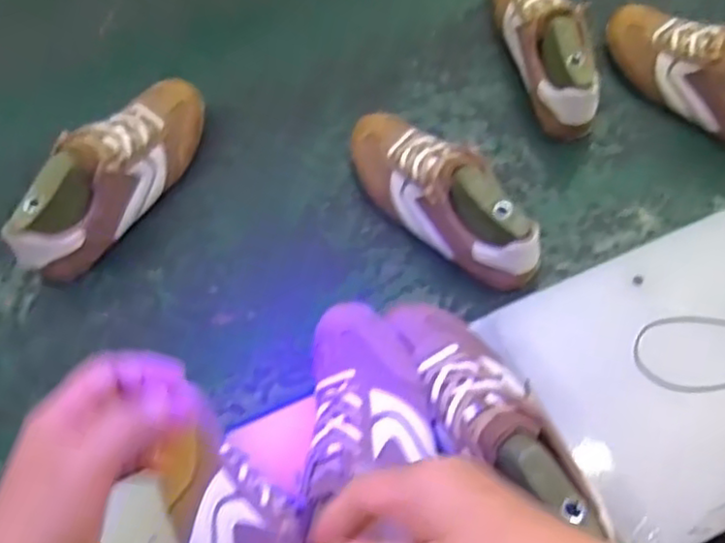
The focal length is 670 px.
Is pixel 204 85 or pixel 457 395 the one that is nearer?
pixel 457 395

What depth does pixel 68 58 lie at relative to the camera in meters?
0.82

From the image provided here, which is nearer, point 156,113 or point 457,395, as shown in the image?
point 457,395

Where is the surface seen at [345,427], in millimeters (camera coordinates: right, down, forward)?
(-11, 114, 485)

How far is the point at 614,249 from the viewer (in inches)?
26.38

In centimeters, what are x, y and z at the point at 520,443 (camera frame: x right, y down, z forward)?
(11.1, 12.1, 45.5)

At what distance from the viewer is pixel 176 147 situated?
73.9 centimetres

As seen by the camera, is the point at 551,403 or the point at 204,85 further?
the point at 204,85

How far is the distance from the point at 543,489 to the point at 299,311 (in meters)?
0.31

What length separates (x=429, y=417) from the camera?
0.51 m

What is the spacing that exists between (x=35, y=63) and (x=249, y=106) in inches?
9.97

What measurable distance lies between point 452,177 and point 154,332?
1.064 ft

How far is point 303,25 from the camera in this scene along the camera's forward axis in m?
0.84

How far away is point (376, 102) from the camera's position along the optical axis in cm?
78.5

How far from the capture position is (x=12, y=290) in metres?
0.70

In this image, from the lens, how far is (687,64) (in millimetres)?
713

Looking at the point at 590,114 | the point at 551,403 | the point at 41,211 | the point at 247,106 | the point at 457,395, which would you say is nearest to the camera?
the point at 457,395

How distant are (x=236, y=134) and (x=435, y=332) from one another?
0.36 meters

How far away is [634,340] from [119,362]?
42.8 cm

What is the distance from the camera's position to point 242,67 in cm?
81.6

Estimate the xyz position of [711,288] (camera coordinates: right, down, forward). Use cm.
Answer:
(32.1, 1.6, 58.8)

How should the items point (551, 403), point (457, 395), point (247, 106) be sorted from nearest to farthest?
1. point (457, 395)
2. point (551, 403)
3. point (247, 106)

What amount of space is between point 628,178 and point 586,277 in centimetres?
17.2
